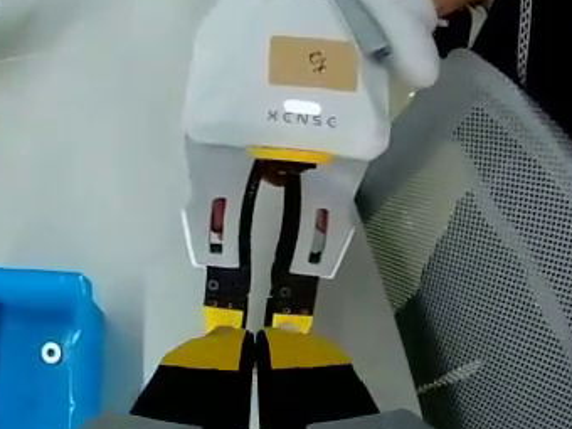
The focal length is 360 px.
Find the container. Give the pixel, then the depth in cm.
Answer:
(19,379), 18.0 cm

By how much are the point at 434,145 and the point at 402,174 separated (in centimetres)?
4.1

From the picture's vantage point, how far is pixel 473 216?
255 millimetres

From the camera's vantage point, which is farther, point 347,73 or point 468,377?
point 468,377

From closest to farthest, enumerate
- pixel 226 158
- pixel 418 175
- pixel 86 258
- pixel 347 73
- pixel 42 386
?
pixel 347 73
pixel 226 158
pixel 42 386
pixel 86 258
pixel 418 175

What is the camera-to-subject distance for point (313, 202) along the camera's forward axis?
16.5 cm

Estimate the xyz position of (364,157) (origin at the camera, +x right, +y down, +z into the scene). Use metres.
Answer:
(0.024, -0.017, 0.105)

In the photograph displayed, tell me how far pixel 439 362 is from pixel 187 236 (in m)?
0.221

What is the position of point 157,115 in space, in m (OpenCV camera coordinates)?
(-0.140, -0.107, 0.357)

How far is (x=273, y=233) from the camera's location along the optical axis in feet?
0.956

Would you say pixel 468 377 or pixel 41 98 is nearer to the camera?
pixel 468 377

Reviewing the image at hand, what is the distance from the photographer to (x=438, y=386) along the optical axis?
0.801 ft

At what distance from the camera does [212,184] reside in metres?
0.161

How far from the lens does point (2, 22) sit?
48.4 cm

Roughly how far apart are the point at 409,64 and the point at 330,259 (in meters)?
0.103

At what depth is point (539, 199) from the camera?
0.205 meters

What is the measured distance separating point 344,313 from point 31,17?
0.763 m

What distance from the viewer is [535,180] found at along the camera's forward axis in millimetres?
207
